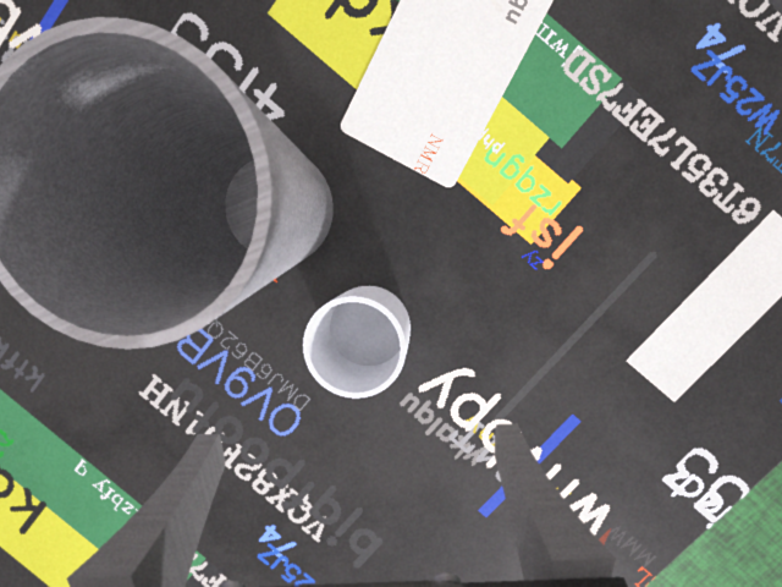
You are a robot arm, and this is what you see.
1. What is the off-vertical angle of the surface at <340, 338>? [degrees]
89
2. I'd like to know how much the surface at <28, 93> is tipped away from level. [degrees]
84
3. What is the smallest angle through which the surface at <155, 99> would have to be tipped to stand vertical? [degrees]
5
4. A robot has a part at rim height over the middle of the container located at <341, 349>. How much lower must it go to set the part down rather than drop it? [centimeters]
3
